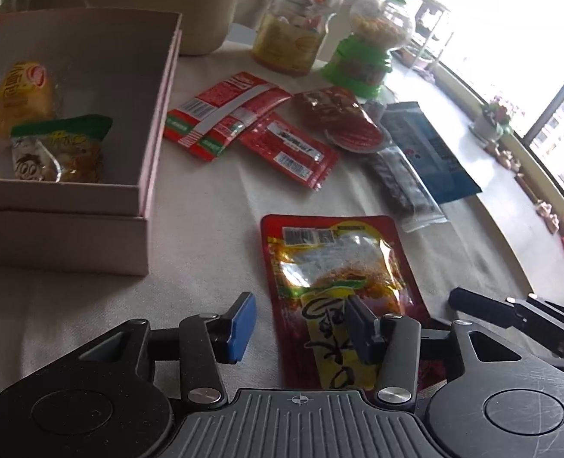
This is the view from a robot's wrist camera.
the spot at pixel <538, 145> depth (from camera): 193.6 cm
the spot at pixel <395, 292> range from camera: 18.5 cm
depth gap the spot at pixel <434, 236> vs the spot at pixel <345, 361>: 11.0 cm
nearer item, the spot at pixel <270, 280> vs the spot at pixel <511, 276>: The spot at pixel <270, 280>
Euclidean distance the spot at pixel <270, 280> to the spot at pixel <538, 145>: 282.1 cm
